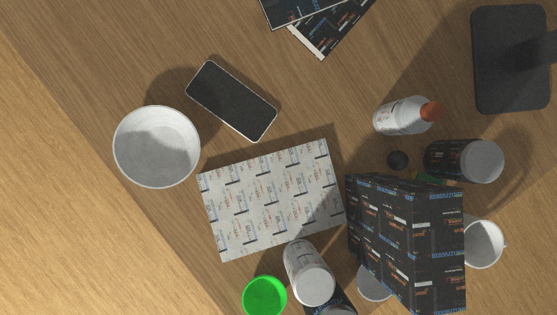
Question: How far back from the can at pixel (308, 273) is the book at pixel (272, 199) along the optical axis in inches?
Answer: 3.8 inches.

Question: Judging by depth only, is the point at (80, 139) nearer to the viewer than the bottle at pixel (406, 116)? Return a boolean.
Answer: False

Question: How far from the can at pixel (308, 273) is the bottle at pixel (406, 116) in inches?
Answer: 11.4 inches.

